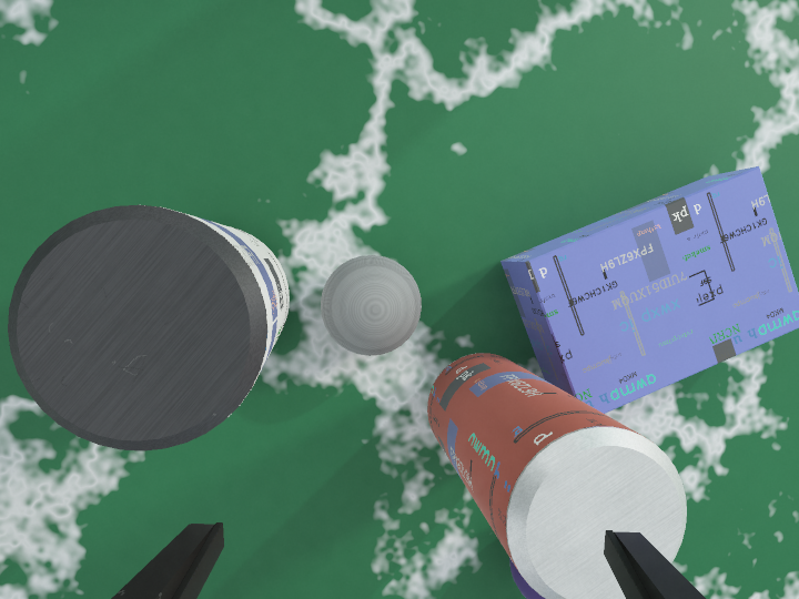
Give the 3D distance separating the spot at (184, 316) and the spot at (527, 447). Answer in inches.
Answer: 4.0 inches
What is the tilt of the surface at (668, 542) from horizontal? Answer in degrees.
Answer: 0°
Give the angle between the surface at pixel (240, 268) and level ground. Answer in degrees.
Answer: 46°
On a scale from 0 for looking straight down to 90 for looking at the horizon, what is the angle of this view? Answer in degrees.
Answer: 9°
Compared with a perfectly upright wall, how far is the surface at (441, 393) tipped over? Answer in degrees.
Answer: 0°
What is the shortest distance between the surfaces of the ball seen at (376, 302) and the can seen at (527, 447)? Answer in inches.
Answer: 1.1 inches
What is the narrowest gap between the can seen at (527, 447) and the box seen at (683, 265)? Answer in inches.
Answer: 0.3 inches
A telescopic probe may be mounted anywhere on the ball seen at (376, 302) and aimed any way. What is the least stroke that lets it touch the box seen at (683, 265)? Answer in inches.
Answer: 1.8 inches
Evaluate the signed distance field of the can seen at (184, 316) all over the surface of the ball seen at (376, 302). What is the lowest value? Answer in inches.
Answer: 0.6 inches
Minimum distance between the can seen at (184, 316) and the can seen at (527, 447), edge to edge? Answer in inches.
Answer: 3.0 inches
